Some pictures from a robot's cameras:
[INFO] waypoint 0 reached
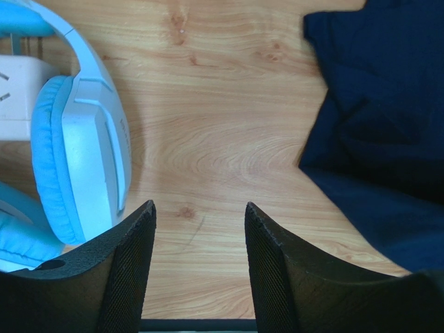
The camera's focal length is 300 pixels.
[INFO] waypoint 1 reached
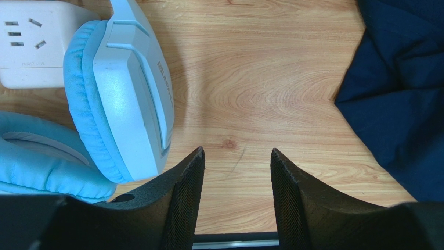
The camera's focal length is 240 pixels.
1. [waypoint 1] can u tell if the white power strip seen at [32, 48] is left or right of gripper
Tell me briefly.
Left for the white power strip seen at [32, 48].
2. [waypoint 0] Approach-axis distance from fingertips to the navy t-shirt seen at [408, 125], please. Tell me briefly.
15.0 centimetres or so.
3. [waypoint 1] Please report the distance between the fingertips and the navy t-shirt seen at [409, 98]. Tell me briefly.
The gap is 22.0 centimetres.
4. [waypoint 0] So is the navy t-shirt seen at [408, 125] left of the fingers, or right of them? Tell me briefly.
For the navy t-shirt seen at [408, 125], it's right.
